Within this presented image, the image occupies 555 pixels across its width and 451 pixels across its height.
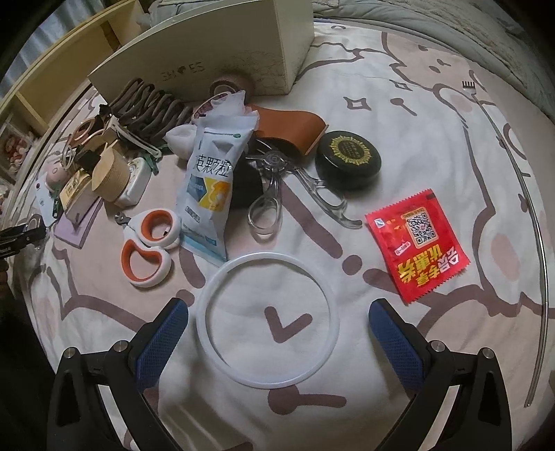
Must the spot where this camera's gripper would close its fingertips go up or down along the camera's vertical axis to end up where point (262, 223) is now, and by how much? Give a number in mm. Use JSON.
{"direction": "up", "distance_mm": 46}

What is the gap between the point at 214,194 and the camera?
11.6cm

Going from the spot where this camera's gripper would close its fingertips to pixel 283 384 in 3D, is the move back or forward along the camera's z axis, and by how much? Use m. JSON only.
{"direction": "back", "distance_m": 0.025}

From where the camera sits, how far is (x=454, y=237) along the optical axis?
0.384 ft

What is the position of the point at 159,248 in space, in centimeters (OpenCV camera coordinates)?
(-8.6, 0.7, 13.6)

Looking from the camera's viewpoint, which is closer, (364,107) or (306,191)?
(306,191)

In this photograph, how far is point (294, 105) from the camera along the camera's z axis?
0.185 meters

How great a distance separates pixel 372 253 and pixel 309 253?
4.1 cm

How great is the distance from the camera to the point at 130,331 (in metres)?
0.122

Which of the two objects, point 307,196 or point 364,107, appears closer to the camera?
point 307,196

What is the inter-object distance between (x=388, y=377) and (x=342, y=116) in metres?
0.213

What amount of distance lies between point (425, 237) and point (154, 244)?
19.1cm

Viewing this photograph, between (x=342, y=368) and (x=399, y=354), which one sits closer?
(x=399, y=354)

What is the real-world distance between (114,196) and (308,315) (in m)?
0.186

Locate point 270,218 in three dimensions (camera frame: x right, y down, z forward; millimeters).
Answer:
(-6, -13, 141)

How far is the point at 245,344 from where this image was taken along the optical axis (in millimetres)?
116

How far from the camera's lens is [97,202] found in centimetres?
17.1

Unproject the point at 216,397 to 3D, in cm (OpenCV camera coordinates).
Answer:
(-3.9, 9.9, 10.2)

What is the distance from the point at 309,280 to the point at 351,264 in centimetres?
2.8

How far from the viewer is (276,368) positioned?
109mm

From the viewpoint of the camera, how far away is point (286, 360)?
0.361ft

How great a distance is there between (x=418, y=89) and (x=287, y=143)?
22.5 centimetres

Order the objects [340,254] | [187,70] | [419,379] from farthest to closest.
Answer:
1. [187,70]
2. [340,254]
3. [419,379]

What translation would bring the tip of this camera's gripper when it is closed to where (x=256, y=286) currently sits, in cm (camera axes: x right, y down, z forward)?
(-1.5, -0.7, -0.1)

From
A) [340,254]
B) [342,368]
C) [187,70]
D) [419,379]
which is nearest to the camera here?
[419,379]

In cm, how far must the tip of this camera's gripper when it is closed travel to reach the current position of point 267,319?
1.7

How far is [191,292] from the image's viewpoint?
0.427 ft
